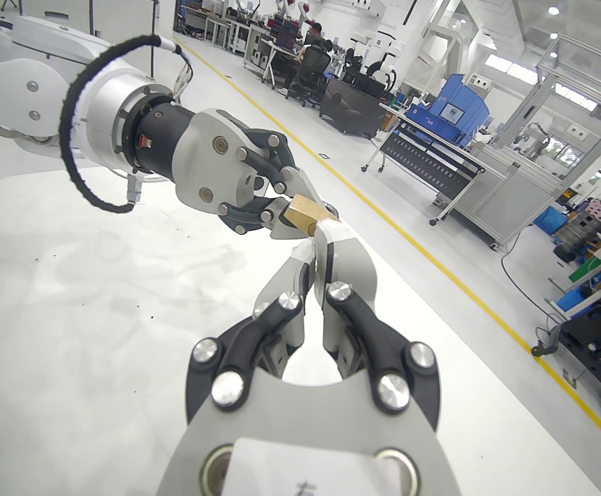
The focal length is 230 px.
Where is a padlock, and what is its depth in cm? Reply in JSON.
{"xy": [303, 212], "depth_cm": 15.1}
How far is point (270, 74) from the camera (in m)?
4.270
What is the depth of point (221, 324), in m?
0.287
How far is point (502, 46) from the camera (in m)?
4.378
